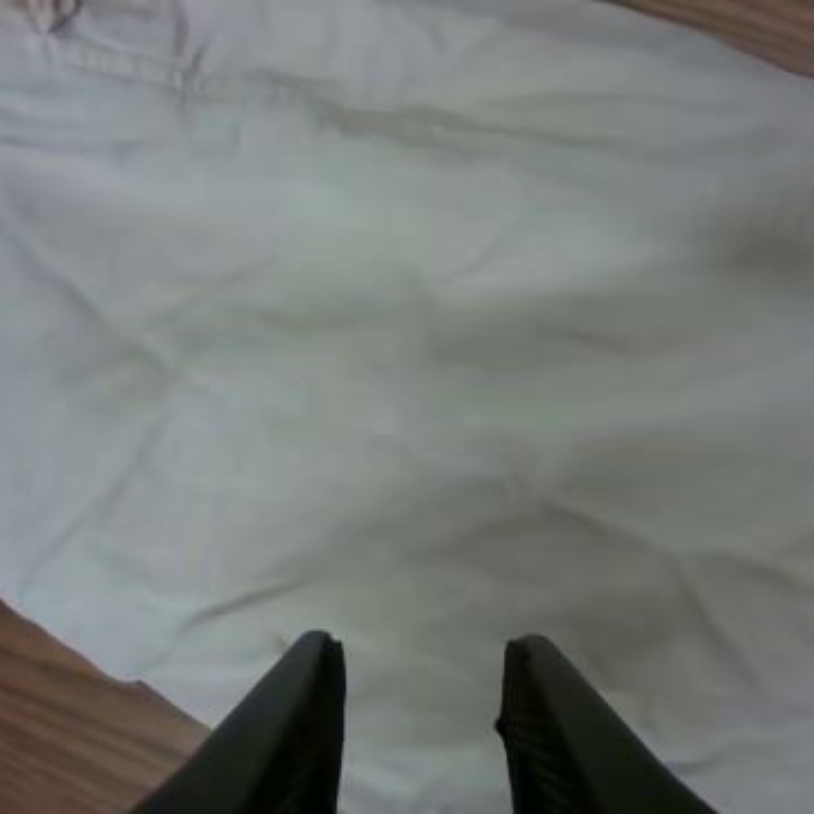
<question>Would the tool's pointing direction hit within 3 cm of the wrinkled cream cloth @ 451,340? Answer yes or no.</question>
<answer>Yes.</answer>
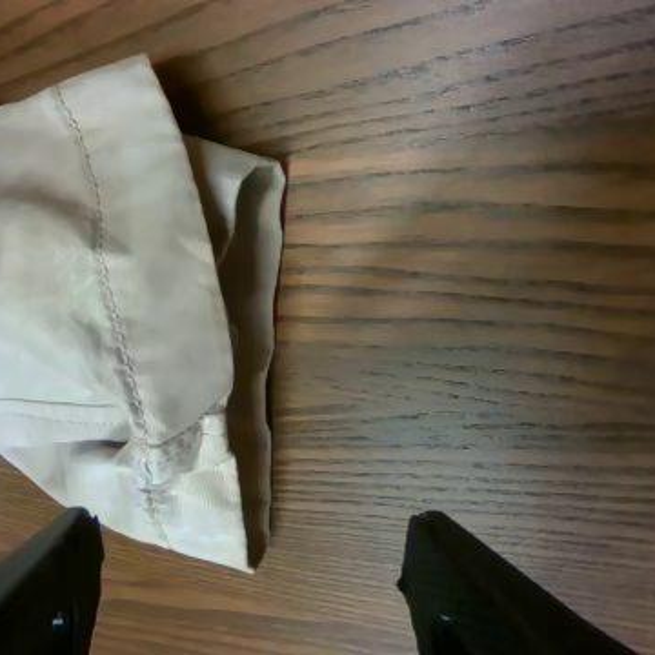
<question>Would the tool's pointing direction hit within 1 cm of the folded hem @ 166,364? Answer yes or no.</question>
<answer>No.</answer>
